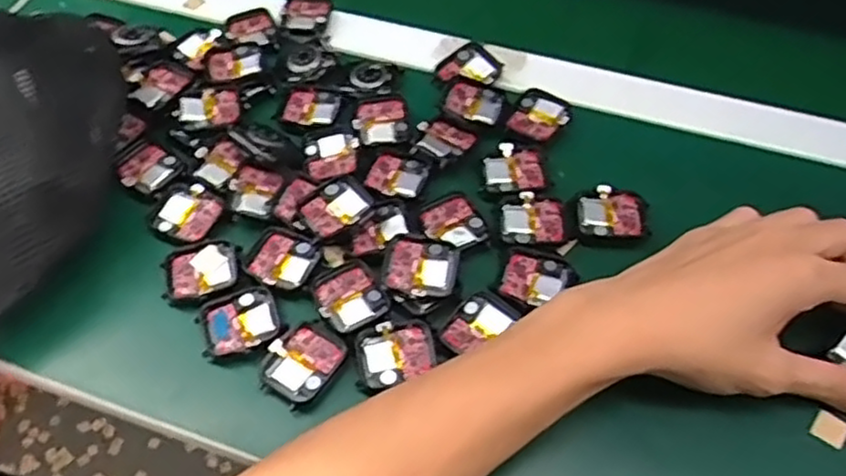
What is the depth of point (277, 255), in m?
0.438
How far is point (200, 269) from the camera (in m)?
0.433
